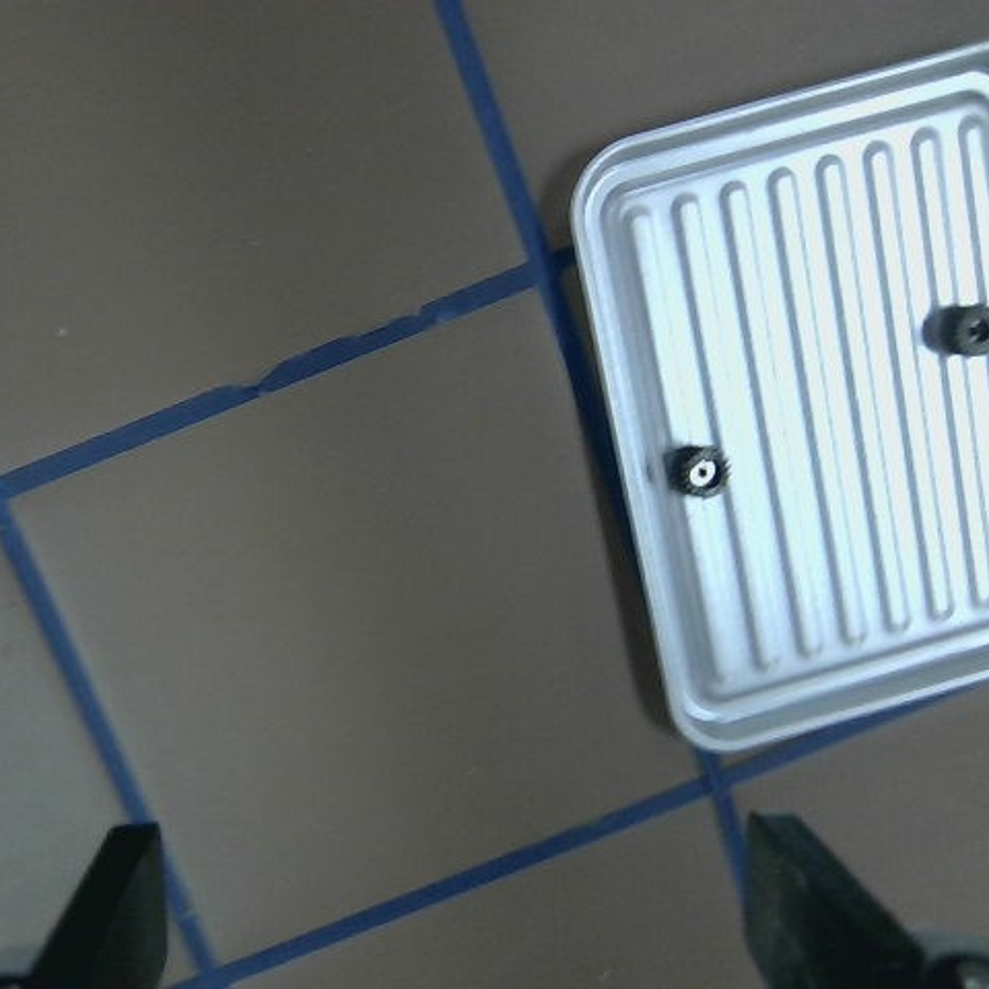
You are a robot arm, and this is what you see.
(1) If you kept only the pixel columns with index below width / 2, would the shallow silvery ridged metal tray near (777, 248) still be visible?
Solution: no
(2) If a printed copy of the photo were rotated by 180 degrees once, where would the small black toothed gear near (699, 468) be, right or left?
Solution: left
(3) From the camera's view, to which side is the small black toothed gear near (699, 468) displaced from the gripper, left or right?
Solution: right
